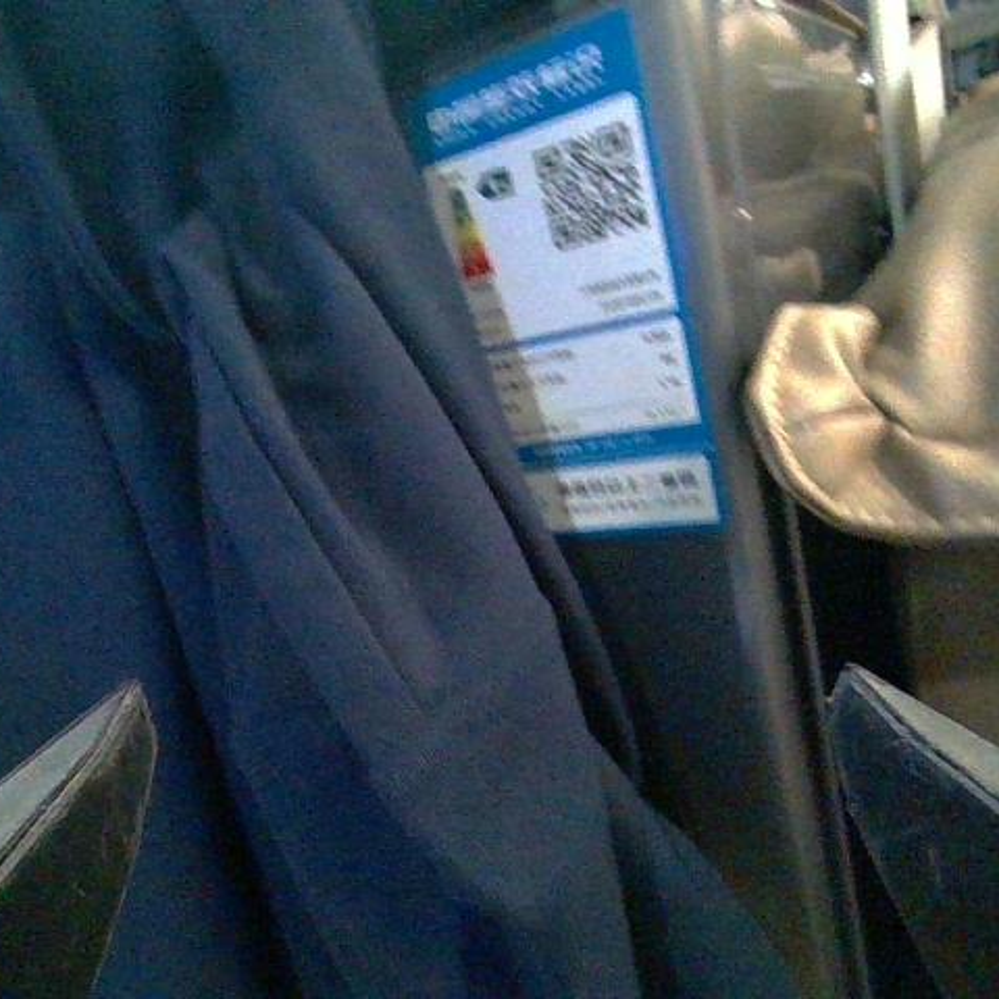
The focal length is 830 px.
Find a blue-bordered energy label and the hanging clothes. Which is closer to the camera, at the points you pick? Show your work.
Blue-bordered energy label: at (581, 290), depth ≈ 22.3 cm
Hanging clothes: at (300, 627), depth ≈ 15.7 cm
Depths: 15.7 < 22.3
Closer to the camera: hanging clothes
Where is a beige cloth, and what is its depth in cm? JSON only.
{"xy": [920, 375], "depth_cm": 19.9}
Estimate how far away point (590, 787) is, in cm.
16.8
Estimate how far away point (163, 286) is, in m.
0.184
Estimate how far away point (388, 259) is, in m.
0.178
